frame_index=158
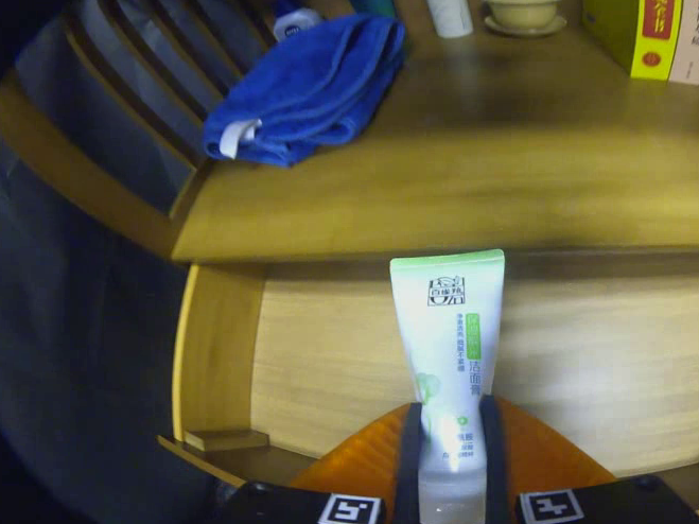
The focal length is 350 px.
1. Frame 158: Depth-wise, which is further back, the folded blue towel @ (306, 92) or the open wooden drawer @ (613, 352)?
From the camera's viewpoint, the farther of the folded blue towel @ (306, 92) and the open wooden drawer @ (613, 352) is the folded blue towel.
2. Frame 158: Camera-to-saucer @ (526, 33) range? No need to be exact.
From the look of it, the saucer @ (526, 33) is 25 cm from the camera.
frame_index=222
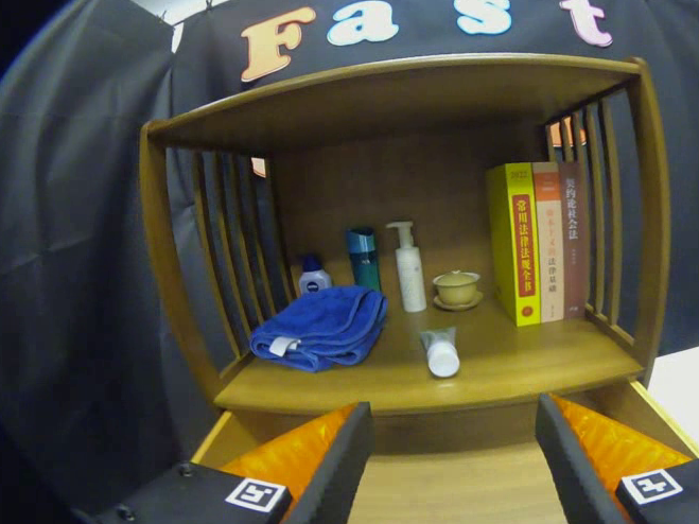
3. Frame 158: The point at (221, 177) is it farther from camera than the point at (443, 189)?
Yes.
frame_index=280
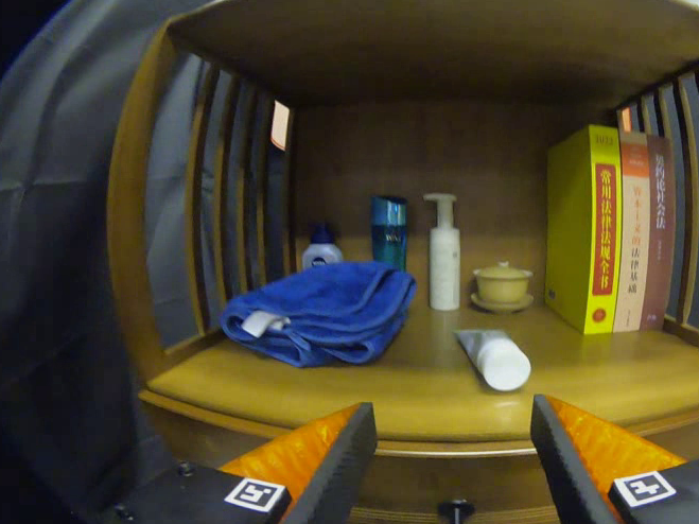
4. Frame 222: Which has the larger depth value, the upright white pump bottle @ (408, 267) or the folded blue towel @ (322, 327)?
From the camera's viewpoint, the farther of the upright white pump bottle @ (408, 267) and the folded blue towel @ (322, 327) is the upright white pump bottle.
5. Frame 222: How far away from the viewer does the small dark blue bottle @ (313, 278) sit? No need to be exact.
The camera's distance to the small dark blue bottle @ (313, 278) comes out to 67 cm.
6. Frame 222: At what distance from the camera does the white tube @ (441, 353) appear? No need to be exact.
The camera's distance to the white tube @ (441, 353) comes out to 38 cm.
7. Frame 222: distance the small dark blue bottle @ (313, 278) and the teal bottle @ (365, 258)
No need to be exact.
The distance of the small dark blue bottle @ (313, 278) from the teal bottle @ (365, 258) is about 12 cm.
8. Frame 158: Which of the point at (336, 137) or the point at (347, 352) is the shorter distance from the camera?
For the point at (336, 137) versus the point at (347, 352), closer to the camera is the point at (336, 137).
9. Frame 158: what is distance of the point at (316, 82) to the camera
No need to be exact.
The point at (316, 82) is at a depth of 24 cm.
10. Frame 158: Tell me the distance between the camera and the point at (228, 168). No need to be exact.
The depth of the point at (228, 168) is 34 cm.
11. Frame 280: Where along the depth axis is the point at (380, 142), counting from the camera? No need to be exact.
The camera depth at the point at (380, 142) is 53 cm.
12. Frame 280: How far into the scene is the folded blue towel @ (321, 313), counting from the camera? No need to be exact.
Measured from the camera, the folded blue towel @ (321, 313) is 32 cm away.
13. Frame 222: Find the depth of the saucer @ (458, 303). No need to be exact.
The range from the camera to the saucer @ (458, 303) is 59 cm.
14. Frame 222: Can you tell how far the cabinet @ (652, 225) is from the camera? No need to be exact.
The cabinet @ (652, 225) lies at roughly 24 cm from the camera.
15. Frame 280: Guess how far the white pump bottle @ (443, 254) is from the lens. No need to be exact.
The white pump bottle @ (443, 254) appears at a camera distance of 48 cm.
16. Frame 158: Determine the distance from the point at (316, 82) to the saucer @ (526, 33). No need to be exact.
The vector from the point at (316, 82) to the saucer @ (526, 33) has a length of 23 cm.
